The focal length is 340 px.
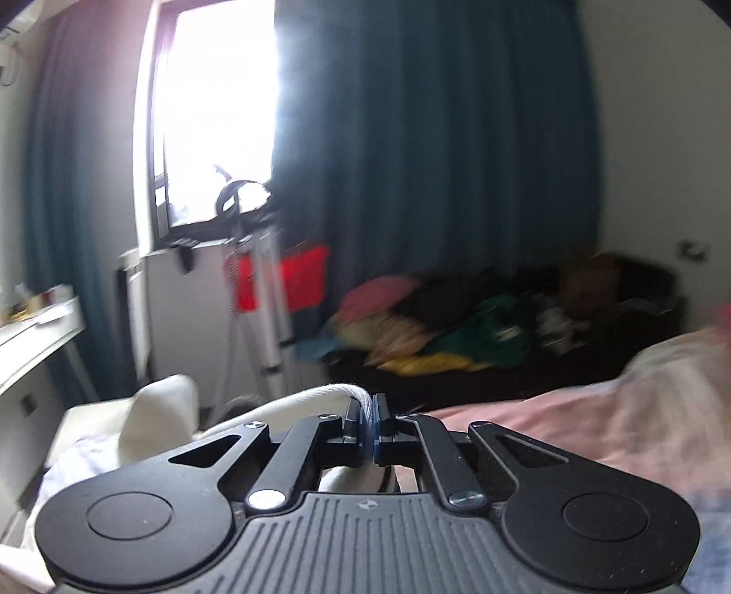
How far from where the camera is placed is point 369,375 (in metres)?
1.072

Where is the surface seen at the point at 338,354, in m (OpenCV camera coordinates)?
(-0.106, 0.116, 1.173)

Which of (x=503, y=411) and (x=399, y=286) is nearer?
(x=503, y=411)

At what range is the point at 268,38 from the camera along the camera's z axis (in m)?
1.113

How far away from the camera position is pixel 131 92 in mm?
1033

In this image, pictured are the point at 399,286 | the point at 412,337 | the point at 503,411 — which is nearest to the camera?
the point at 503,411

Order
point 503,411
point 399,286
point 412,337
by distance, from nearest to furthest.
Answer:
point 503,411 < point 412,337 < point 399,286

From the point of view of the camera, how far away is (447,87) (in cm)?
124.7

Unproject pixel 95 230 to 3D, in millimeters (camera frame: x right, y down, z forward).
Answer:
(-1275, -419, 1171)

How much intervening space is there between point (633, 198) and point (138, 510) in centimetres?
206.8

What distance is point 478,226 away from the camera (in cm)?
146.9

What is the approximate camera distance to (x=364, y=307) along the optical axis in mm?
1256

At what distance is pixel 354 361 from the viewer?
1.121 m

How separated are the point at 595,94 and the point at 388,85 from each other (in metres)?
1.282

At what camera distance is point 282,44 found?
1063mm

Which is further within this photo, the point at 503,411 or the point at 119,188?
the point at 119,188

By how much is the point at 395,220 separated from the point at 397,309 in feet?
1.379

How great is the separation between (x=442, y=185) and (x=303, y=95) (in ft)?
2.356

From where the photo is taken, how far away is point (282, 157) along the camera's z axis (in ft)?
4.066

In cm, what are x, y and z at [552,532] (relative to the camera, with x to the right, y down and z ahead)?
(3.3, 3.8, 4.6)

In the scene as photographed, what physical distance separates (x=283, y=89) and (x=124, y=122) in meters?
0.785

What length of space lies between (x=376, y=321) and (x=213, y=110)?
121.5 centimetres

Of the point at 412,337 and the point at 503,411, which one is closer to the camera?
the point at 503,411
